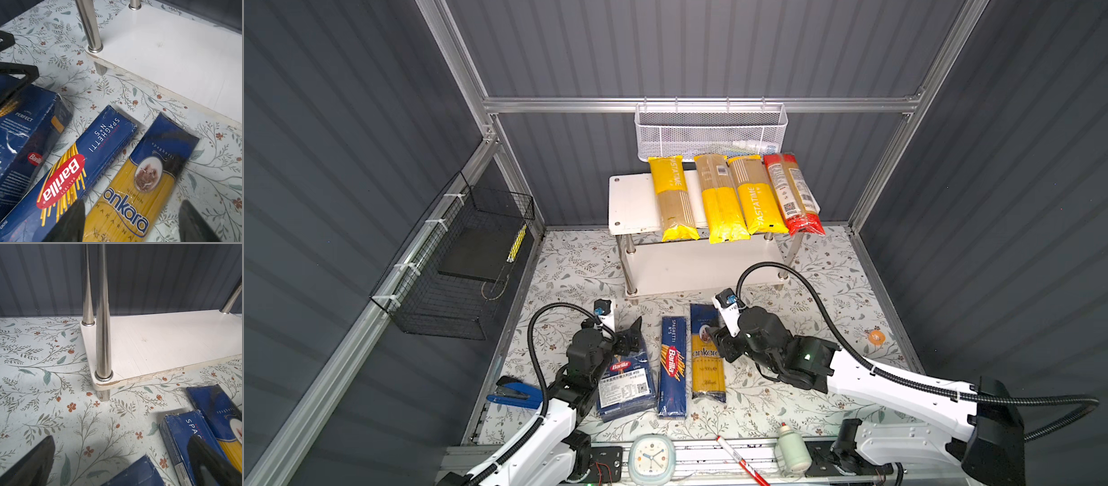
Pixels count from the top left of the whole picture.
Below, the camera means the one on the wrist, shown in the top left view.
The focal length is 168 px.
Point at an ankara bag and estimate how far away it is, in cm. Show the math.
Position in the image: (135, 170)
Endpoints: (109, 183), (160, 212)
Span in pixels = √((160 - 109)² + (212 - 183)²) = 59 px
Actual span ≈ 8.4 cm
Distance = focal length × actual span / span in pixels = 168 × 8.4 / 59 = 23.9 cm
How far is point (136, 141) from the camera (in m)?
0.313
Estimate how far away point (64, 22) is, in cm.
48.6
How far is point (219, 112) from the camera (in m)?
0.264
